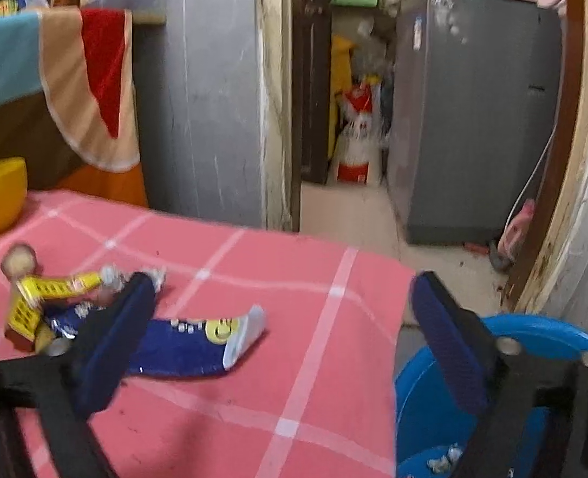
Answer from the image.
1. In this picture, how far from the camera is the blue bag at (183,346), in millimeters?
It's 180 mm away.
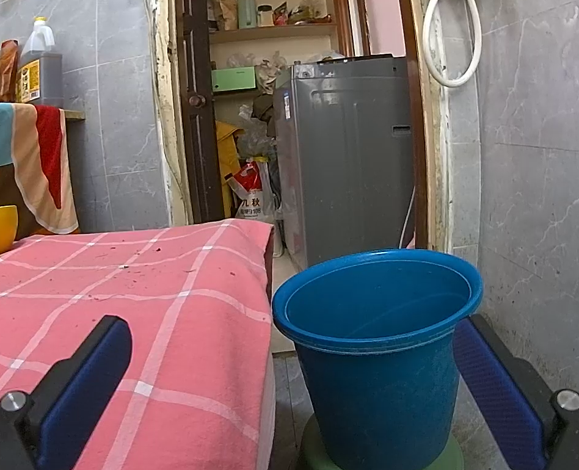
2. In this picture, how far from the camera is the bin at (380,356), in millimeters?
It's 348 mm away.
